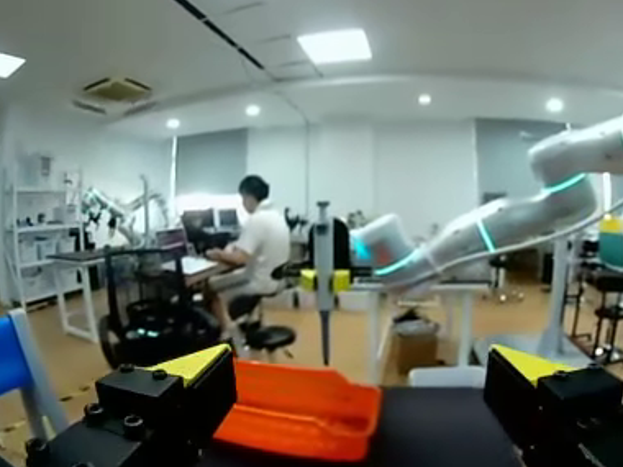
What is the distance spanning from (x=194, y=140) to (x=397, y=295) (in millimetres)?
6231

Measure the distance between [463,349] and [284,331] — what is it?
1065mm

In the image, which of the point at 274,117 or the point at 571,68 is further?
the point at 274,117

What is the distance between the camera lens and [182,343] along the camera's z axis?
1.64 m

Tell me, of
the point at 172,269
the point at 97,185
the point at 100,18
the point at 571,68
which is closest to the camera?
the point at 172,269

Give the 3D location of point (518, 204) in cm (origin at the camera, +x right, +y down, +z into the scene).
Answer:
(39.8, -5.5, 58.5)

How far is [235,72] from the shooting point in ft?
11.71

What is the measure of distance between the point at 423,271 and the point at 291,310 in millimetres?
3175

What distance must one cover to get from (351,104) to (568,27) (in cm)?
299.0

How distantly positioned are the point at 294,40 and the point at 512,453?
324.9cm

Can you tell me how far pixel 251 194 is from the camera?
8.328 feet

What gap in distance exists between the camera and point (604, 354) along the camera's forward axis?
1.75m

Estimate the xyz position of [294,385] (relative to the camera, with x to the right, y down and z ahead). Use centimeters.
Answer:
(-3.6, 27.2, 58.1)

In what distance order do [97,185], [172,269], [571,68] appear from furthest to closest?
[97,185], [571,68], [172,269]

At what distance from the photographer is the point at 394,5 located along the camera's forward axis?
2.17 m

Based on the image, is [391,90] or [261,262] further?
[391,90]

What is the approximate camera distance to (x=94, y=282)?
4.43 meters

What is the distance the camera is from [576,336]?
2.19 m

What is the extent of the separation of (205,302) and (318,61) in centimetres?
248.5

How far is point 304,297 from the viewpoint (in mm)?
3773

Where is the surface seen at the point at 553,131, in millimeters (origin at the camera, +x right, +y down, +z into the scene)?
(3833, -1634, 4421)

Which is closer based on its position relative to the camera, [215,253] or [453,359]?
[453,359]

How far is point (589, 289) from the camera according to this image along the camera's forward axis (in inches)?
130.06
